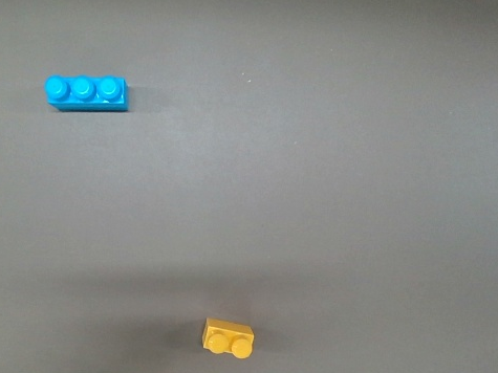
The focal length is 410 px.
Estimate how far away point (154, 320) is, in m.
0.56
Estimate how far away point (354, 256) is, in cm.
55.9
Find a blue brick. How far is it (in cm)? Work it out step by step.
Location: (85, 93)
Edges: (46, 93), (126, 93)
Size in pixels = 126 − 46 = 80 px
Physical size ≈ 9.4 cm
Depth = focal length × physical size / size in pixels = 410 × 9.4 / 80 = 48.2 cm
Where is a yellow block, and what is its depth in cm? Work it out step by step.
Location: (222, 336)
Edges: (204, 333), (252, 343)
Size in pixels = √((252 − 204)² + (343 − 333)²) = 49 px
Physical size ≈ 6.3 cm
Depth = focal length × physical size / size in pixels = 410 × 6.3 / 49 = 52.7 cm
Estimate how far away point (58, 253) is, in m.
0.55
